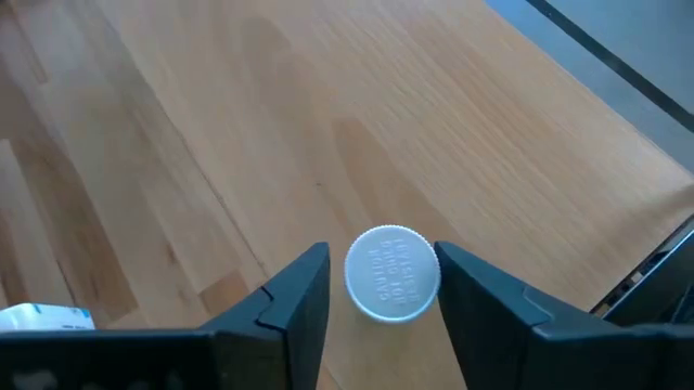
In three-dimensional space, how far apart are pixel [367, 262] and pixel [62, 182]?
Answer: ~36.5 centimetres.
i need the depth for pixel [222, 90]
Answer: ~19.2 centimetres.
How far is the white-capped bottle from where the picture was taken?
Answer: ~9.7 centimetres.
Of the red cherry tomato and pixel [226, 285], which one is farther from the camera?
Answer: Can't see any red cherry tomato.
